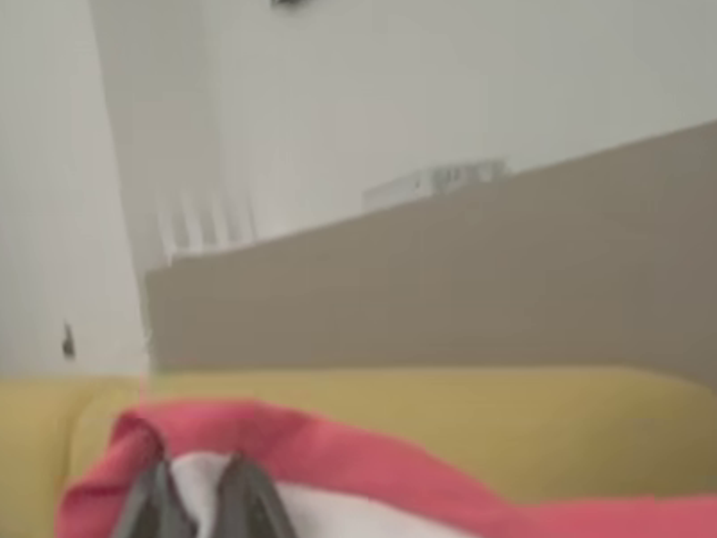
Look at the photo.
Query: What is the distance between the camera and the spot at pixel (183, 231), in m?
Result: 2.013 m
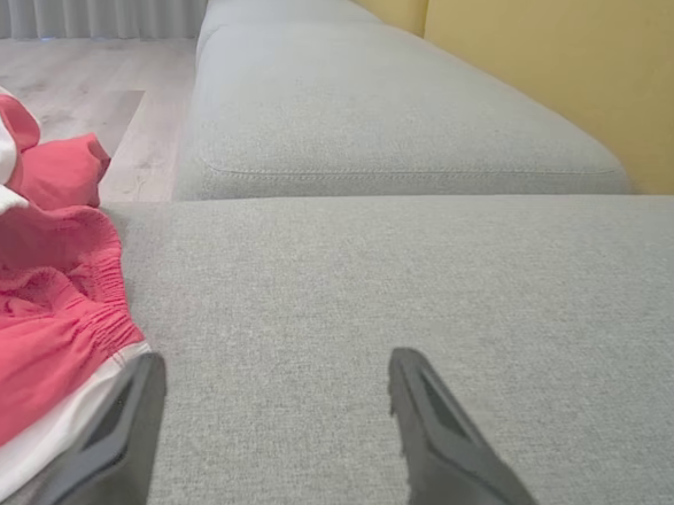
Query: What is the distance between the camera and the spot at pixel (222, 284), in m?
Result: 0.326 m
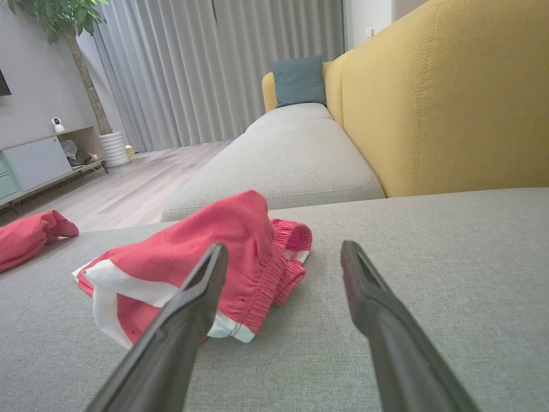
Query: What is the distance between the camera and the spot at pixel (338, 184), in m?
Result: 0.646 m
